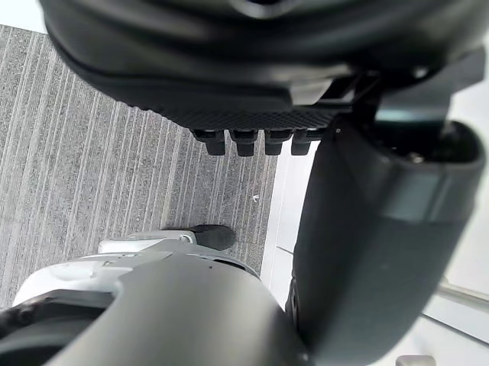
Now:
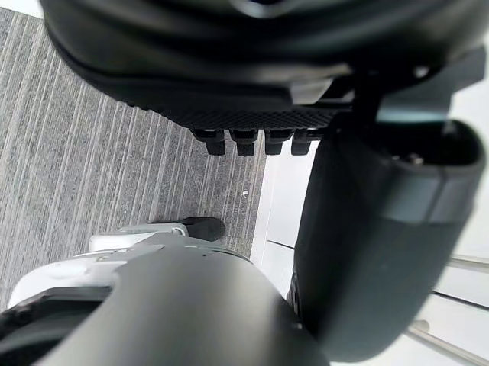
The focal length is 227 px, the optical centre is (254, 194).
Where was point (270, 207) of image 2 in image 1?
[280, 211]
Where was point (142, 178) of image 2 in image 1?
[153, 185]
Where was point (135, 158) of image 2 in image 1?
[146, 166]
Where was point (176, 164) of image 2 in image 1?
[186, 170]
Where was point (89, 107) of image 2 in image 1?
[102, 118]
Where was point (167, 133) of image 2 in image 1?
[176, 140]
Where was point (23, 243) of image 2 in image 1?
[45, 250]
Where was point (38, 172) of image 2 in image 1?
[57, 184]
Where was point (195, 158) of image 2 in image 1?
[204, 163]
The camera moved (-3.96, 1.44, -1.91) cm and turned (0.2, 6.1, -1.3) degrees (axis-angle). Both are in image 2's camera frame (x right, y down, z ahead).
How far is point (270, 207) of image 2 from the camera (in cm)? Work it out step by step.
Match in image 1: (280, 211)
Lens distortion: small
Without the rotation = (280, 211) rotated by (-0.2, -6.1, 1.3) degrees = (255, 212)
Disparity in x = 255 - 270 = -15 px
Pixels from centre = 255 - 254 = 1 px
Depth = (focal length × move right - pixels from centre × move ahead) / disparity = (227 × (-3.96) - 1 × (-1.91)) / (-15) = (-898.92 - (-1.91)) / (-15) = -897.01 / (-15) = 59.8 cm
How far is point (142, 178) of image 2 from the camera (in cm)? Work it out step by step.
Match in image 1: (153, 185)
Lens distortion: small
Without the rotation = (153, 185) rotated by (-0.2, -6.1, 1.3) degrees = (123, 183)
Disparity in x = 123 - 142 = -19 px
Pixels from centre = 123 - 254 = -131 px
Depth = (focal length × move right - pixels from centre × move ahead) / disparity = (227 × (-3.96) - (-131) × (-1.91)) / (-19) = (-898.92 - 250.21) / (-19) = -1149.13 / (-19) = 60.5 cm
